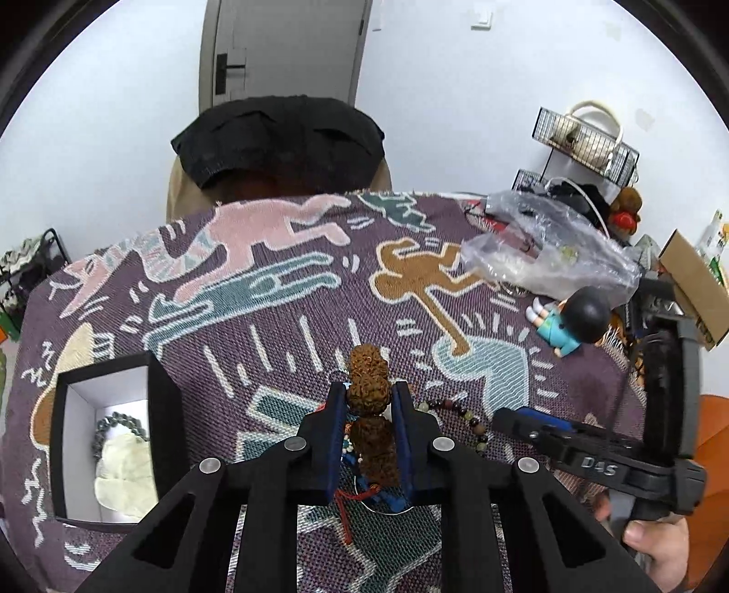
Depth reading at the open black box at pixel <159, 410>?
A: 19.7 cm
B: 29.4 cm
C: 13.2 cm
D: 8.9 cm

C

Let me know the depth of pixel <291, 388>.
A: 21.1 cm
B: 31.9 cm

A

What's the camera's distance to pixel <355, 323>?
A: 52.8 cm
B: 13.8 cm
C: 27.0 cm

C

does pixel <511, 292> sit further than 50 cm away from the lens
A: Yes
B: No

B

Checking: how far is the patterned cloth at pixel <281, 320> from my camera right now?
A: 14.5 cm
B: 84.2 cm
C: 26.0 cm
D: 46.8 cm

C

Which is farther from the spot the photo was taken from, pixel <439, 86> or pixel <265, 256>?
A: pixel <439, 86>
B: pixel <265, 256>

A

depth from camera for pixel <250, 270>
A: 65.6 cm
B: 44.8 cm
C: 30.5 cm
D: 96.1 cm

C

